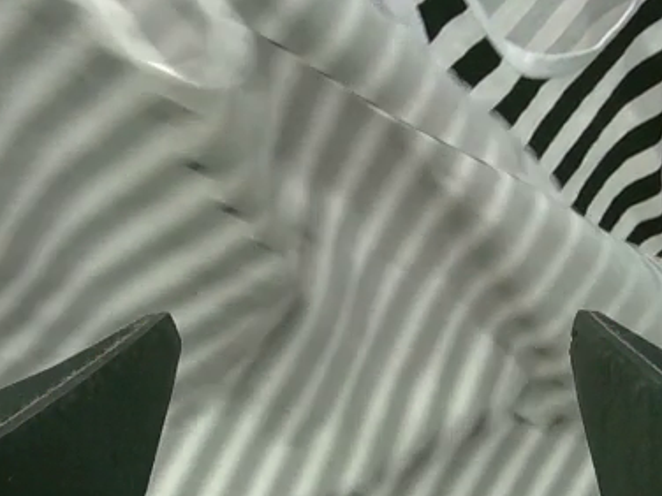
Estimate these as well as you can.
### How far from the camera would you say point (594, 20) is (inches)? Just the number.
14.9

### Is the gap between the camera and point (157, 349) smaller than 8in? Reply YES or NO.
YES

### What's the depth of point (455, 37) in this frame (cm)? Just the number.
29.7

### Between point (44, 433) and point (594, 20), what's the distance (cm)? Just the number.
37.2

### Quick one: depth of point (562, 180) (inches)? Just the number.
15.9

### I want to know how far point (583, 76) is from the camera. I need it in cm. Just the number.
38.5

